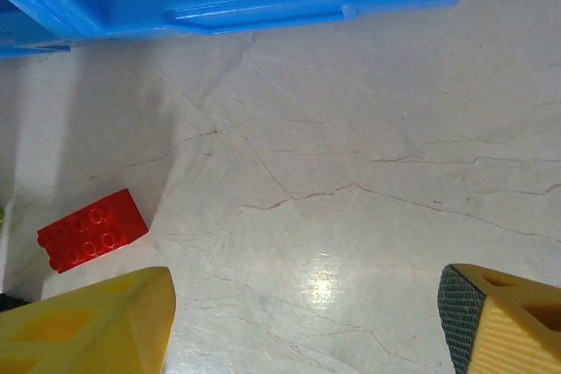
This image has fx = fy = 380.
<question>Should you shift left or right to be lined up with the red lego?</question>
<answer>left</answer>
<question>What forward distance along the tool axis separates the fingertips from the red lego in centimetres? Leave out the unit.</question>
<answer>11.2</answer>
